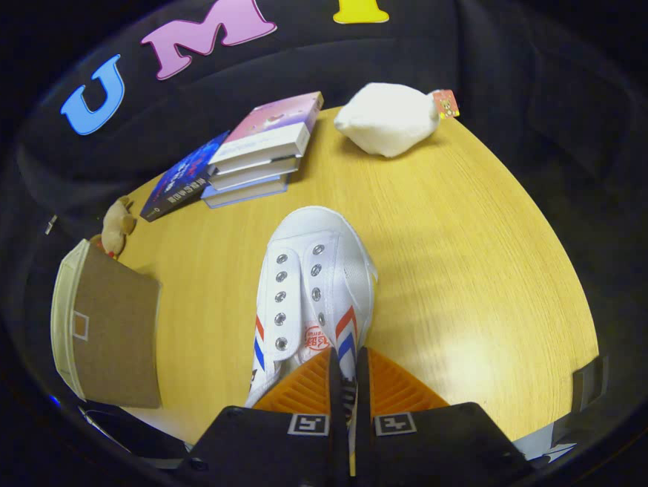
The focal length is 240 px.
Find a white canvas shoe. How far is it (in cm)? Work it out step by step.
Location: (317, 272)
Endpoints: (256, 303), (371, 319)
Apparent size = sqrt((371 - 256)^2 + (319 - 303)^2) = 116 px
Physical size: about 7.5 cm
Depth = focal length * physical size / apparent size = 240 * 7.5 / 116 = 15.5 cm
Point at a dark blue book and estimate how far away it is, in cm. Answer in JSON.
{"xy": [185, 179], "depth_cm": 37.8}
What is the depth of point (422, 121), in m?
0.307
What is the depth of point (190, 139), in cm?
57.5
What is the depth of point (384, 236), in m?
0.298
